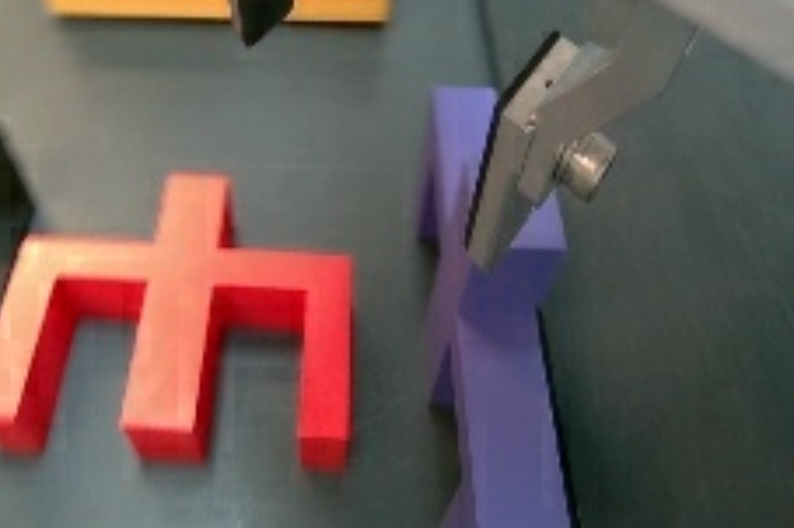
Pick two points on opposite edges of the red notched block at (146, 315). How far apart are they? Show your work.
Real size: about 15.4 cm
Opposite edges: (3, 309), (349, 325)
Size in pixels = sqrt((349 - 3)^2 + (325 - 309)^2) = 346 px
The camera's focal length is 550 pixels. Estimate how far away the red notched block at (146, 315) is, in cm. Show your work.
Depth = focal length * real size / size in pixels = 550 * 15.4 / 346 = 24.5 cm
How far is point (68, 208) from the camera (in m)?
0.30
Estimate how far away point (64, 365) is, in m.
0.26
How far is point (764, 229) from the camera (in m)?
0.21
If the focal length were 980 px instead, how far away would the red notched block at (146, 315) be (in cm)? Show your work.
Depth = focal length * real size / size in pixels = 980 * 15.4 / 346 = 43.6 cm
